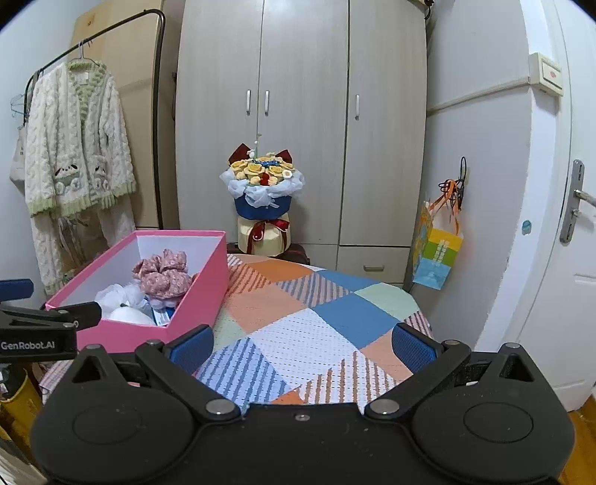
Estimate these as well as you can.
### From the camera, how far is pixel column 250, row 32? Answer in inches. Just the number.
32.0

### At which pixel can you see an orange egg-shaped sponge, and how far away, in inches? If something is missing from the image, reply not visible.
not visible

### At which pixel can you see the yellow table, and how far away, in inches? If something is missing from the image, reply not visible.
not visible

